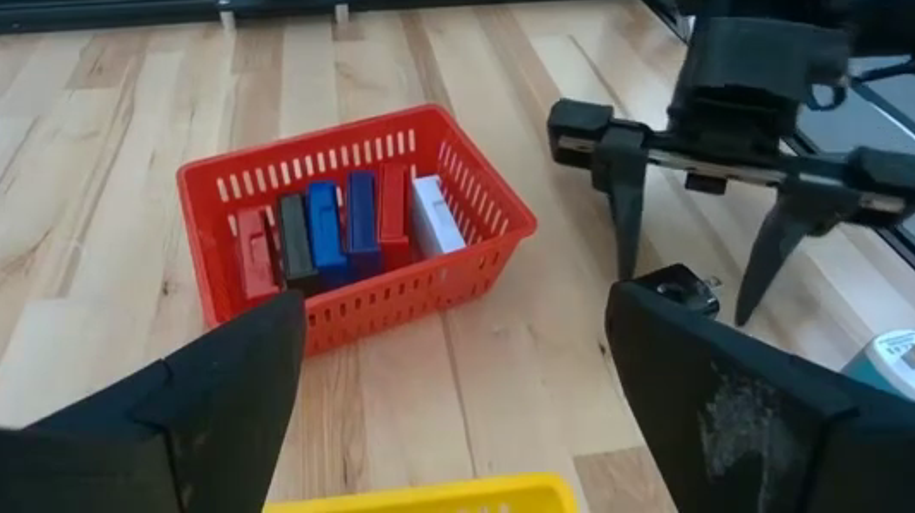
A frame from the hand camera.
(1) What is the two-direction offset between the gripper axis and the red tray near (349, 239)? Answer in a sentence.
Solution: To center the red tray near (349, 239) on the tool axis, the gripper moves 0.04 m to the left and 0.06 m down.
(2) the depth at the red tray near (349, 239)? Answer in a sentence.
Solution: Seen from the camera, the red tray near (349, 239) lies at a depth of 0.28 m.
